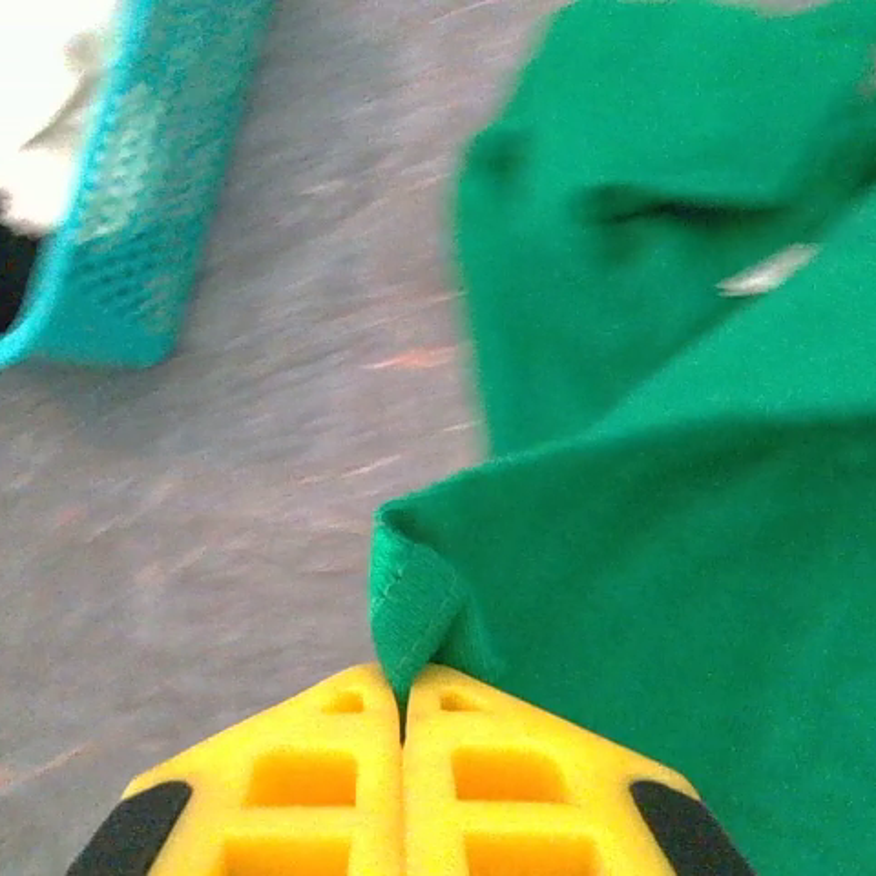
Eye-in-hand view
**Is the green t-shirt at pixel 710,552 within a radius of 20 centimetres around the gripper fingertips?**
yes

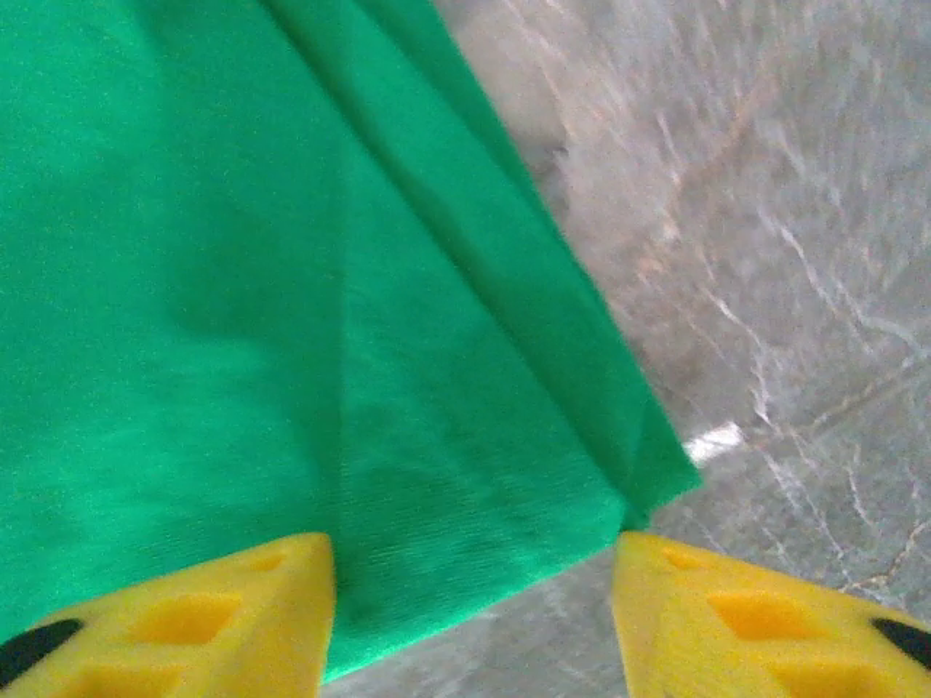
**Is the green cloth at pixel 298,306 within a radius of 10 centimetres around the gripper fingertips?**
yes

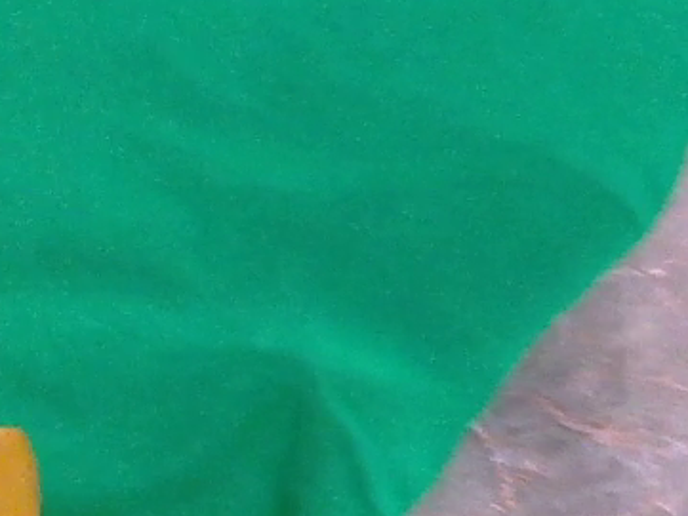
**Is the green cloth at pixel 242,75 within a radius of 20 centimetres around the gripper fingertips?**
yes

